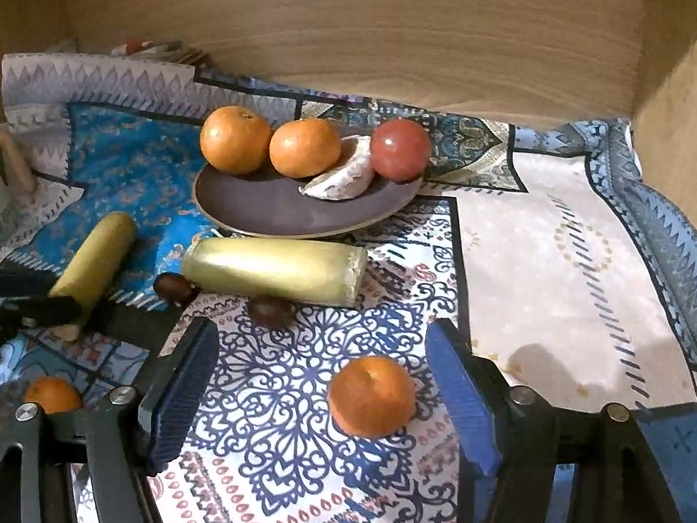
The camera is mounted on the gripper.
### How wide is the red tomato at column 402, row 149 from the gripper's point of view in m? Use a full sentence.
The width of the red tomato at column 402, row 149 is 0.047 m.

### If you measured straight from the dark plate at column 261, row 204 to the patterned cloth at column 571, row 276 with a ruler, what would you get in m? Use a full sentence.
The straight-line distance between the dark plate at column 261, row 204 and the patterned cloth at column 571, row 276 is 0.241 m.

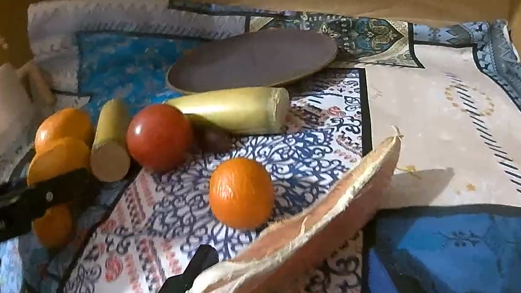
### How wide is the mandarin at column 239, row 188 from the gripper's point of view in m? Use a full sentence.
The width of the mandarin at column 239, row 188 is 0.032 m.

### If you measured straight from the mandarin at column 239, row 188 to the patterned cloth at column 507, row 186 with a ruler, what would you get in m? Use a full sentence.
The straight-line distance between the mandarin at column 239, row 188 and the patterned cloth at column 507, row 186 is 0.157 m.

